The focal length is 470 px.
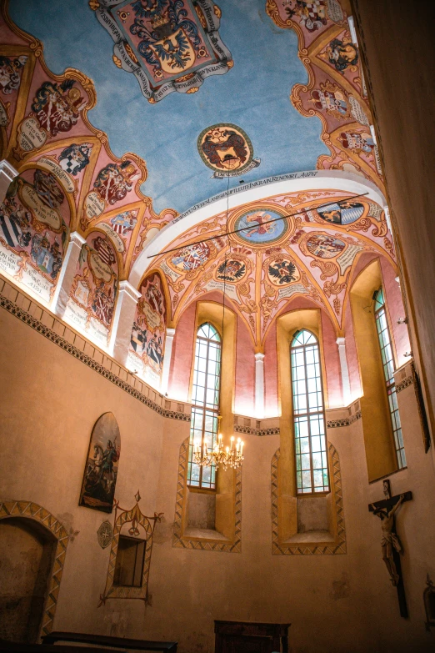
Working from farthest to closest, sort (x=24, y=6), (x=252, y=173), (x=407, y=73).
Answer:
1. (x=252, y=173)
2. (x=24, y=6)
3. (x=407, y=73)

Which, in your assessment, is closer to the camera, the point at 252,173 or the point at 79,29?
the point at 79,29

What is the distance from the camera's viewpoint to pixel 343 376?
528 inches

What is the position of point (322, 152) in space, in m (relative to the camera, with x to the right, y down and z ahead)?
(2.31, -3.86, 10.46)

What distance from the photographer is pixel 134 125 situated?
1001cm

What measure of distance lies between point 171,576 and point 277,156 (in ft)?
32.6

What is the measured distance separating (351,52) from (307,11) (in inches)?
39.6

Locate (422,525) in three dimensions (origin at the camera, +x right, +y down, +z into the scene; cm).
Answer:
(394, 382, 905)

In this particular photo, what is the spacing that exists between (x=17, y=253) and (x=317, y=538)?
9606 millimetres

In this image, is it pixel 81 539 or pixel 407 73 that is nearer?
pixel 407 73

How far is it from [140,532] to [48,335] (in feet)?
16.5

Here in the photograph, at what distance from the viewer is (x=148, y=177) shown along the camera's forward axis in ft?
36.5

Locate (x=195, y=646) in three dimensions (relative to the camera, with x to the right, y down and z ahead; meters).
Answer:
(-0.49, 7.13, 10.52)

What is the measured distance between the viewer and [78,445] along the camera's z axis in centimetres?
923

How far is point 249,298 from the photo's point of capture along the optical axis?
1505 cm

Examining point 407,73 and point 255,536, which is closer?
point 407,73

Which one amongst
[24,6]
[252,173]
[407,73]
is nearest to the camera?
[407,73]

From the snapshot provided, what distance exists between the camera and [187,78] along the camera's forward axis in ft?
30.4

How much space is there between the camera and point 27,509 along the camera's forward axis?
7.73 meters

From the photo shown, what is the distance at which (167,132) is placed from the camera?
33.6 feet

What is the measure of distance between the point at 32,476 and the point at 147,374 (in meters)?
4.75

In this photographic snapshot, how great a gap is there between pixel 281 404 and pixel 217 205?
19.8ft

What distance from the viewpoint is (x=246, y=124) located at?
10.1 meters
